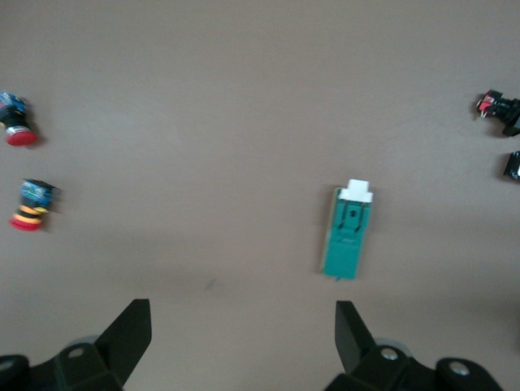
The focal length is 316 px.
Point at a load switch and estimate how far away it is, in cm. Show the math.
Pixel: (349, 233)
Edges: (338, 279), (356, 179)
Apparent span = √((356 − 338)² + (279 − 179)²) = 102 px
Actual span ≈ 13.8 cm
Distance from the camera = focal length × actual span / apparent span = 316 × 13.8 / 102 = 42.8 cm
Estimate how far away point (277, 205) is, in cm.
46.2
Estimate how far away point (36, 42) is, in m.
0.490
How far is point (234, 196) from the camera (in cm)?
46.8
